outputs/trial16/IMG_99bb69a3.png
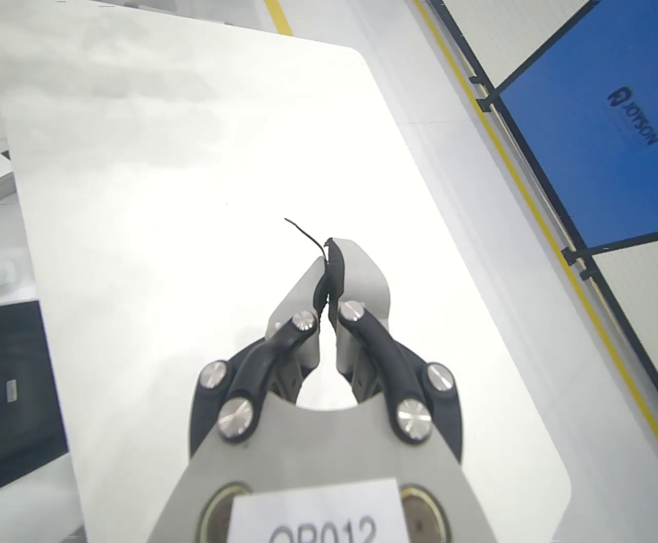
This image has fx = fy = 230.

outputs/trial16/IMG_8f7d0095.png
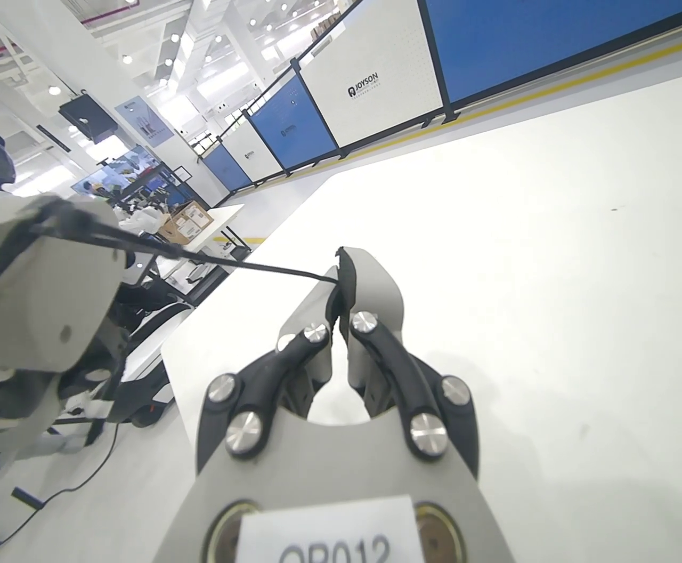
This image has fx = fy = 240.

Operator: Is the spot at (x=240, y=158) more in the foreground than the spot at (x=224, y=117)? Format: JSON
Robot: {"value": true}
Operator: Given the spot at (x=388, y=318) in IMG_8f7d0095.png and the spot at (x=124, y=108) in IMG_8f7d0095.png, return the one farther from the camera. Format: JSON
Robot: {"value": "spot at (x=124, y=108) in IMG_8f7d0095.png"}
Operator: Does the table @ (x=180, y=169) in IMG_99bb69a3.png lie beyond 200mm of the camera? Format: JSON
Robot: {"value": true}
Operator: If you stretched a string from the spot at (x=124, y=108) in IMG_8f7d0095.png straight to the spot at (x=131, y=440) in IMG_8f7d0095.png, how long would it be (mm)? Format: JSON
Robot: {"value_mm": 3243}
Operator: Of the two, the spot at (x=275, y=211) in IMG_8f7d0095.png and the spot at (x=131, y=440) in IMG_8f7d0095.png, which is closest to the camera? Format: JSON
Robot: {"value": "spot at (x=131, y=440) in IMG_8f7d0095.png"}
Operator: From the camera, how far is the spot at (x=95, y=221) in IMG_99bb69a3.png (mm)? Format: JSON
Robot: {"value_mm": 257}
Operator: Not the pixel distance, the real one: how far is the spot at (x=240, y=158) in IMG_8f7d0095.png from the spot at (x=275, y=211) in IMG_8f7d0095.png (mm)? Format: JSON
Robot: {"value_mm": 1463}
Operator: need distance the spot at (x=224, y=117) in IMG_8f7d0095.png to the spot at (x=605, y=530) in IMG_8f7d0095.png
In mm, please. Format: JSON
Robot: {"value_mm": 5225}
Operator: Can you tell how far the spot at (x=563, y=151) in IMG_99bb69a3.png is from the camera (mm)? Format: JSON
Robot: {"value_mm": 1383}
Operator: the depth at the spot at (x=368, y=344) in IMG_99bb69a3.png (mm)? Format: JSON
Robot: {"value_mm": 77}
